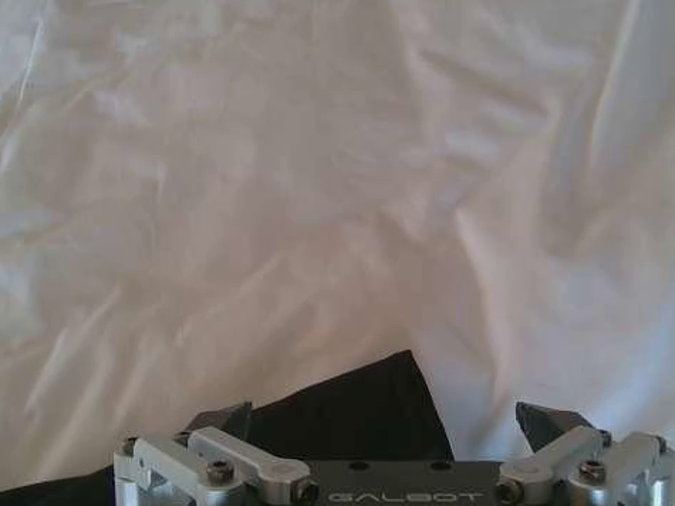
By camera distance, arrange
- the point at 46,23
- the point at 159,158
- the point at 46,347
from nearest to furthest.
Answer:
the point at 46,347, the point at 159,158, the point at 46,23

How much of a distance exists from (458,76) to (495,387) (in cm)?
25.5

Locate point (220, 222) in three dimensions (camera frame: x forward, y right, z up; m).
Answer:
(0.417, -0.086, 0.022)

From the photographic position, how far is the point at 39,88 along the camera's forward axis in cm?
58.5

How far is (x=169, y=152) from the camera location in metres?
0.470

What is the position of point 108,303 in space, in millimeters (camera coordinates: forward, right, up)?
(399, -162, -36)

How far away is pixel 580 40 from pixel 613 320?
239 mm

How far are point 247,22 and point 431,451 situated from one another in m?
0.451

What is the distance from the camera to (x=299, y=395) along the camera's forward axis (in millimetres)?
289

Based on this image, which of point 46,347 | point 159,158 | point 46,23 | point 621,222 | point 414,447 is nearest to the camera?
point 414,447

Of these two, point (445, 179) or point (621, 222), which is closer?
point (621, 222)

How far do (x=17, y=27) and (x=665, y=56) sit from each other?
26.91 inches

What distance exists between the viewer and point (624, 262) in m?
0.305

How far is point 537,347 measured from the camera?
0.297 metres

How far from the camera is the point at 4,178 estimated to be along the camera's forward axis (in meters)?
0.499

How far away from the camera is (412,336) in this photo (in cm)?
32.5

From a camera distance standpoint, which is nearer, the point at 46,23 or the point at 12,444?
the point at 12,444

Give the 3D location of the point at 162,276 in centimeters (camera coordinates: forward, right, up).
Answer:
(40.4, -12.5, -1.7)

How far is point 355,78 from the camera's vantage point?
463 millimetres

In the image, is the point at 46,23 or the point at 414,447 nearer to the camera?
the point at 414,447

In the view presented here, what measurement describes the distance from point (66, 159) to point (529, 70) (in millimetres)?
394

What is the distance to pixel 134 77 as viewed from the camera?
55.3 cm

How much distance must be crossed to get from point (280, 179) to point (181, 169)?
3.50 inches
